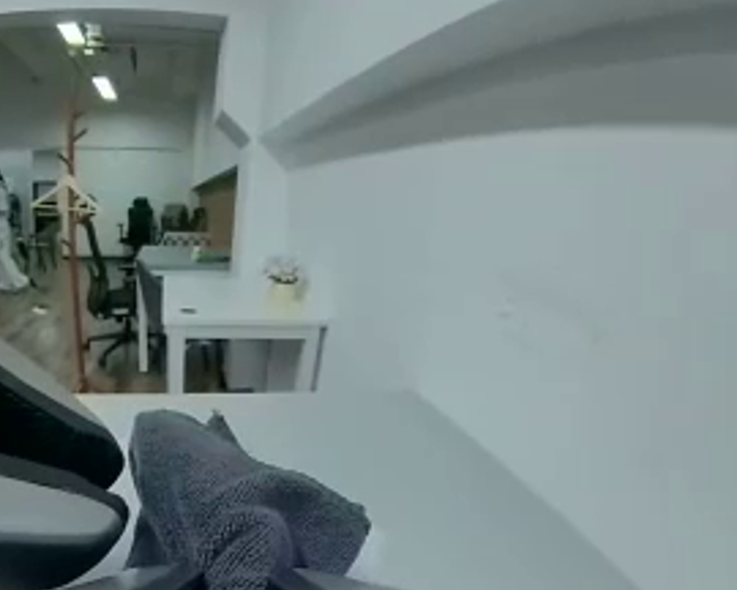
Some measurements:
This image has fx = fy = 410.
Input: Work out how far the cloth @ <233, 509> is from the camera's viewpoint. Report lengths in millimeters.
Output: ~100 millimeters
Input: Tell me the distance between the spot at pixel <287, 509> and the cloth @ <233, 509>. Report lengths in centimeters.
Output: ~1.7 centimeters
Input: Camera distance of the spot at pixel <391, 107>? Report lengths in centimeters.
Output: ~119.2 centimeters
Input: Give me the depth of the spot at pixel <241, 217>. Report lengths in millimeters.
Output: ~2120 millimeters
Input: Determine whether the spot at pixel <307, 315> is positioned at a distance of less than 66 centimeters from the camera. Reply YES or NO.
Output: NO
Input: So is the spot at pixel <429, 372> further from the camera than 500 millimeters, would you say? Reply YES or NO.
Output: YES
